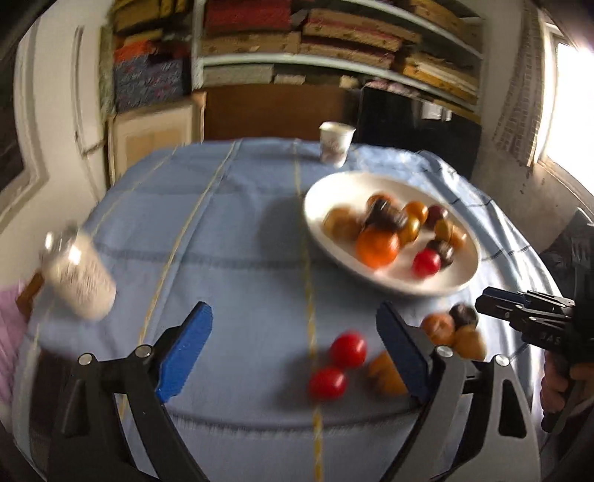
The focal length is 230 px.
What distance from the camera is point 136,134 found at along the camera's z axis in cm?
98.2

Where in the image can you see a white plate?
[460, 282]

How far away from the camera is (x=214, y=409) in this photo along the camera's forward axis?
0.132m

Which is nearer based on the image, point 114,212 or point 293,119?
point 114,212

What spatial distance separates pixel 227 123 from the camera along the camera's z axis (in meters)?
1.111

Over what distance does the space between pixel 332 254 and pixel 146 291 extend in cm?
19.8

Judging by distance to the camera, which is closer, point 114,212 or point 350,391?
point 350,391

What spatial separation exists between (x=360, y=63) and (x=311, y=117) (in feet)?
1.509

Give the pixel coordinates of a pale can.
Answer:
(80, 274)

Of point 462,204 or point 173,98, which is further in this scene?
point 173,98

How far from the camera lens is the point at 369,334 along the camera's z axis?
191mm

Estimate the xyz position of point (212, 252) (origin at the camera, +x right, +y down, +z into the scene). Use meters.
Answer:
(-0.095, 0.009, 0.254)

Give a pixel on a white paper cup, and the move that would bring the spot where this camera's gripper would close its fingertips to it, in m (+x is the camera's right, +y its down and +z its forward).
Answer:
[336,143], offset (0.090, -0.246, 0.307)

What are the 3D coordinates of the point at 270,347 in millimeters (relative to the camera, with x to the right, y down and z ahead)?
(-19, 86, 177)

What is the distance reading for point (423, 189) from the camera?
44.1cm

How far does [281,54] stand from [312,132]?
504 mm

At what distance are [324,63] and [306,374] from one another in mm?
1365

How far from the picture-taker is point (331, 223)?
0.850ft

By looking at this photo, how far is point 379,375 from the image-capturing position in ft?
0.459

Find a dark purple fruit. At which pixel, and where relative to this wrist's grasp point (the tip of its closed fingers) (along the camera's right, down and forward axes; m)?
[462, 315], offset (0.176, 0.039, 0.051)

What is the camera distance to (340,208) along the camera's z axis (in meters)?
0.260
